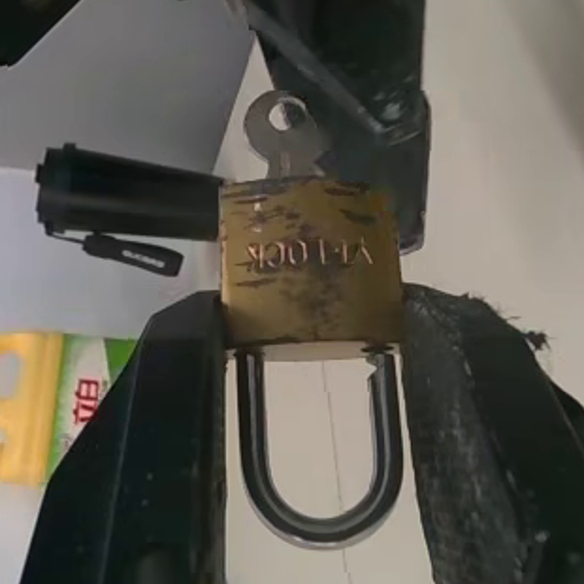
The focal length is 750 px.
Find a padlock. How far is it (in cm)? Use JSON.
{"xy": [313, 287], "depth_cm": 9.3}
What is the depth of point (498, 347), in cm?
7.5
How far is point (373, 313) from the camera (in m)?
0.09
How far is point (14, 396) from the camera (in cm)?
70.0
